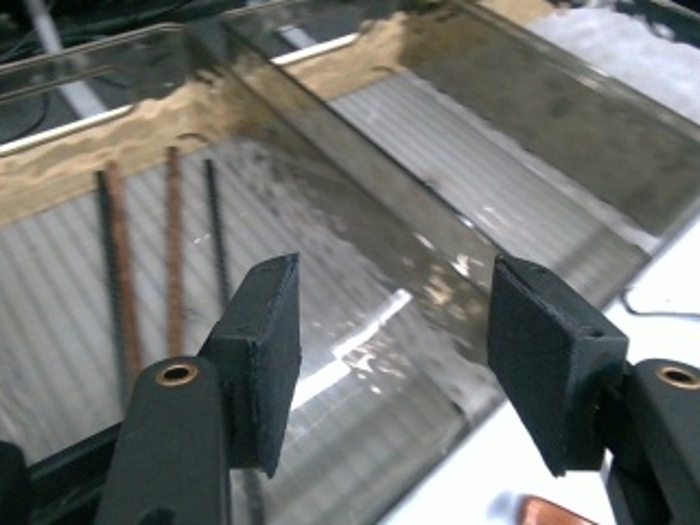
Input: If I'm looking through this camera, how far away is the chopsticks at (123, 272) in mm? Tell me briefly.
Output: Roughly 251 millimeters from the viewpoint.
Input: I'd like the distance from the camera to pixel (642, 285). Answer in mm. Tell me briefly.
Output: The camera is 291 millimeters from pixel (642, 285).
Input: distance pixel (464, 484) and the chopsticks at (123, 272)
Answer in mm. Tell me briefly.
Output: It comes to 199 millimeters.
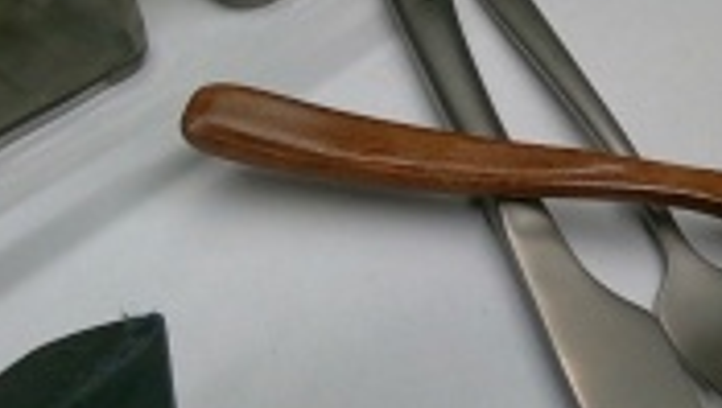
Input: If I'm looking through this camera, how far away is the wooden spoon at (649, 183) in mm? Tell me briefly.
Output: Roughly 166 millimeters from the viewpoint.
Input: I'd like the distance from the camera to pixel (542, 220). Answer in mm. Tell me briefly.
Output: The camera is 173 millimeters from pixel (542, 220).
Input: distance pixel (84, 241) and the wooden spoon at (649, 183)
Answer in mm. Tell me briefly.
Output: It comes to 108 millimeters.
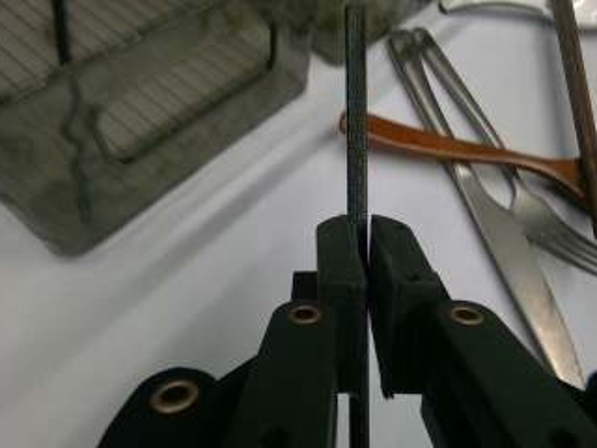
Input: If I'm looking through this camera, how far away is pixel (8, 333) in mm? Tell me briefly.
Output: Roughly 161 millimeters from the viewpoint.
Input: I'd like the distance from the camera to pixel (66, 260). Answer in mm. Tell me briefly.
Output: The camera is 176 millimeters from pixel (66, 260).
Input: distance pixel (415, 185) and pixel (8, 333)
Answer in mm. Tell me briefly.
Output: It comes to 186 millimeters.
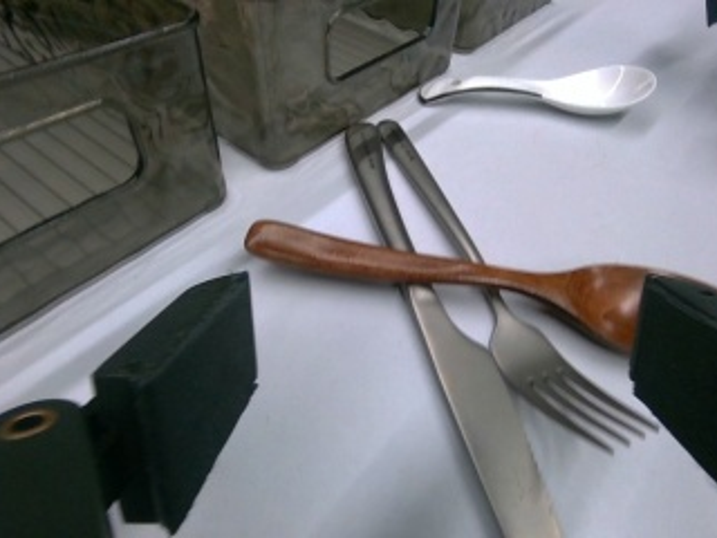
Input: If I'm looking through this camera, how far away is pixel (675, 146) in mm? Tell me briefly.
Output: Roughly 260 millimeters from the viewpoint.
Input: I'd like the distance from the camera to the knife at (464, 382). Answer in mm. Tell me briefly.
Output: The camera is 158 millimeters from the knife at (464, 382).
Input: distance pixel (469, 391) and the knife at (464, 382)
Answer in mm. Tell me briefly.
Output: It comes to 3 millimeters.
